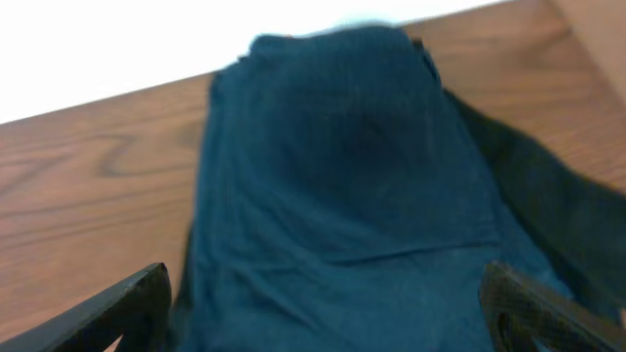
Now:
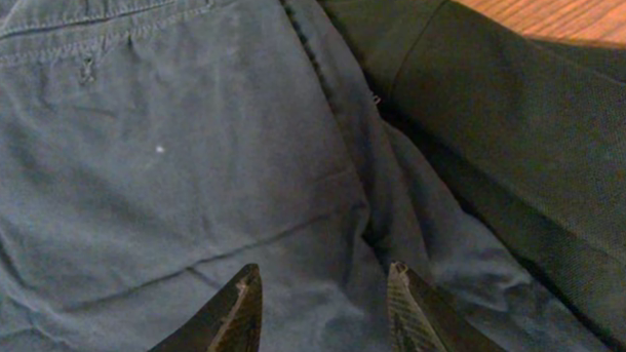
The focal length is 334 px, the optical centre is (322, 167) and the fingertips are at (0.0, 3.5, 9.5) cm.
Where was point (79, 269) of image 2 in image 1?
[334, 242]
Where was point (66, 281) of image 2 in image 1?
[325, 247]
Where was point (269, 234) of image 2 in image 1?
[454, 243]
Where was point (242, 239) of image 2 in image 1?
[438, 243]
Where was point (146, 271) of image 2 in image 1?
[377, 250]
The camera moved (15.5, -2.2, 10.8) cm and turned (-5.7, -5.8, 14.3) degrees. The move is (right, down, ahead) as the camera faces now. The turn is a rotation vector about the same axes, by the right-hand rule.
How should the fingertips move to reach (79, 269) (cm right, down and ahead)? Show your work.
In image 1: (334, 242)
Lens distortion: small
Corrected for the turn = (334, 242) rotated by (5.7, 5.8, -14.3) degrees = (381, 199)
Disparity in x = 381 − 79 = 302 px
Pixels from centre = 381 − 322 = 59 px
Depth = (focal length × move right − pixels from centre × move ahead) ÷ disparity = (334 × 15.5 − 59 × 10.8) ÷ 302 = (5177 − 637.2) ÷ 302 = 4539.8 ÷ 302 = 15.0 cm
Right of the camera = (x − centre x) × depth ÷ focal length = (79 − 322) × 15.0 ÷ 334 = -10.9 cm
Down from the camera = (y − centre y) × depth ÷ focal length = (269 − 167) × 15.0 ÷ 334 = 4.6 cm
Offset = (right, down, depth) − fingertips = (-10.9, 4.6, 15.0) − (0.0, 3.5, 9.5) = (-10.9, 1.1, 5.5) cm
Between the fingers? no
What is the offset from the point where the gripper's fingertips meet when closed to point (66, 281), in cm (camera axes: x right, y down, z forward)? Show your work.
In image 1: (325, 247)
Lens distortion: small
Corrected for the turn = (325, 247) rotated by (5.7, 5.8, -14.3) degrees = (374, 206)
Disparity in x = 374 − 66 = 308 px
Pixels from centre = 374 − 322 = 52 px
Depth = (focal length × move right − pixels from centre × move ahead) ÷ disparity = (334 × 15.5 − 52 × 10.8) ÷ 308 = (5177 − 561.6) ÷ 308 = 4615.4 ÷ 308 = 15.0 cm
Right of the camera ≈ -11.7 cm
Down from the camera ≈ 5.2 cm
Offset = (right, down, depth) − fingertips = (-11.7, 5.2, 15.0) − (0.0, 3.5, 9.5) = (-11.7, 1.7, 5.5) cm
Between the fingers? no
